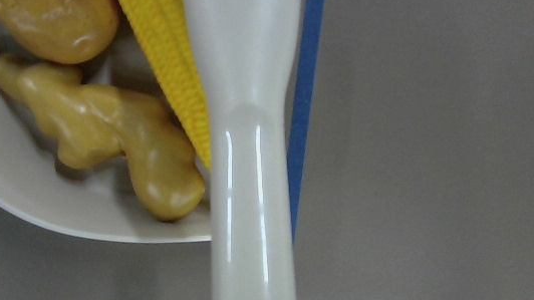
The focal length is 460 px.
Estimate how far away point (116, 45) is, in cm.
26.4
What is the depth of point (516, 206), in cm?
27.7
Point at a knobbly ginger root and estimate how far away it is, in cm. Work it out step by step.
Position in the image: (97, 123)
Opposite edges: (75, 167), (120, 89)
Size in the image = sqrt((120 - 75)^2 + (167 - 89)^2) = 90 px
Physical size ≈ 4.9 cm
Depth = focal length * physical size / size in the image = 460 * 4.9 / 90 = 25.0 cm
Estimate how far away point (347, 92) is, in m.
0.266
